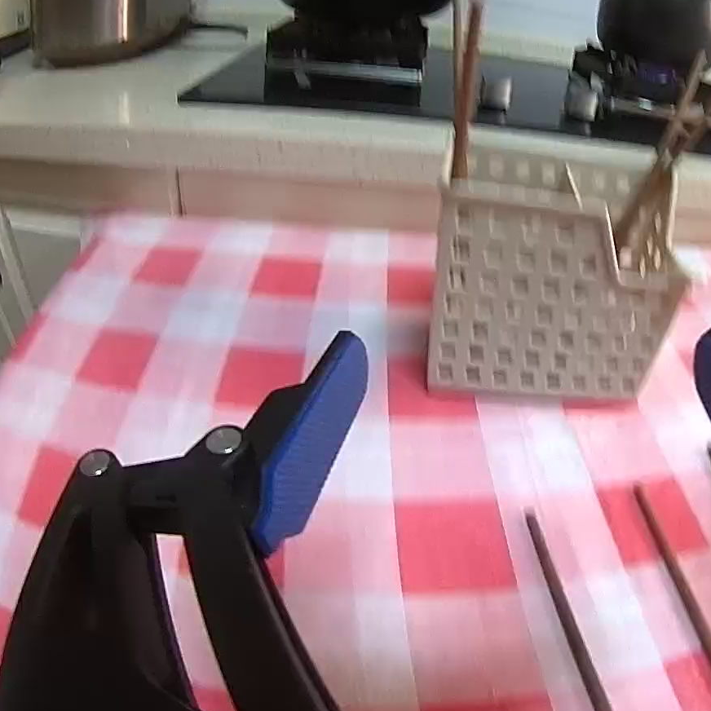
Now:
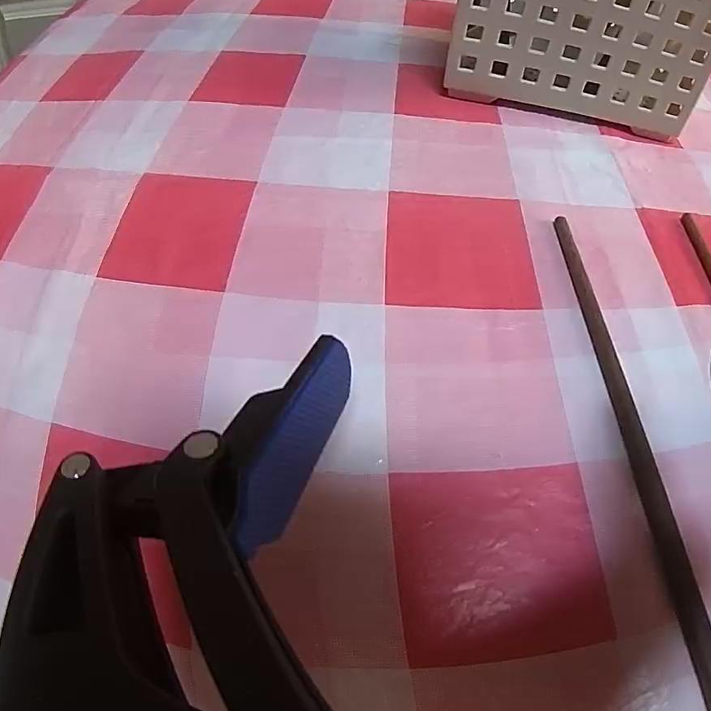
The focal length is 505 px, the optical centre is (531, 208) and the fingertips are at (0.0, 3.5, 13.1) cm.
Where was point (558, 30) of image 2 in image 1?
[519, 342]
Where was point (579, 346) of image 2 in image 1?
[547, 614]
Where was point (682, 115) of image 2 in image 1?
[636, 387]
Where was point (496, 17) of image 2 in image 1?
[464, 338]
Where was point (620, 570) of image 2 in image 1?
out of view
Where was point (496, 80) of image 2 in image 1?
[470, 384]
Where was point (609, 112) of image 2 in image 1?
[571, 393]
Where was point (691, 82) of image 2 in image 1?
[641, 363]
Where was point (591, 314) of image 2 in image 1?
[556, 589]
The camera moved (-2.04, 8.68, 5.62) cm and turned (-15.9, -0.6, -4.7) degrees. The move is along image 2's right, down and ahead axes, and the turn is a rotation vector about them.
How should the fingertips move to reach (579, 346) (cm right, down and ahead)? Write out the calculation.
Same point in image 1: (547, 614)
Lens distortion: too large to triangulate
Depth ≈ 17.1 cm
Right of the camera = (x - centre x) × depth / focal length = (579 - 531) × 17.1 / 505 = 1.6 cm
Down from the camera = (y - centre y) × depth / focal length = (346 - 208) × 17.1 / 505 = 4.7 cm
From the fingertips = (right, down, depth) - fingertips = (1.6, 4.7, 17.1) - (0.0, 3.5, 13.1) = (1.6, 1.2, 4.0) cm
Between the fingers? no
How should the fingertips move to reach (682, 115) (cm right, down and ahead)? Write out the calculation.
Same point in image 1: (636, 387)
Lens distortion: too large to triangulate
Depth ≈ 27.8 cm
Right of the camera ≈ 8.7 cm
Down from the camera ≈ -5.3 cm
From the fingertips = (right, down, depth) - fingertips = (8.7, -5.3, 27.8) - (0.0, 3.5, 13.1) = (8.7, -8.8, 14.7) cm
Between the fingers? no
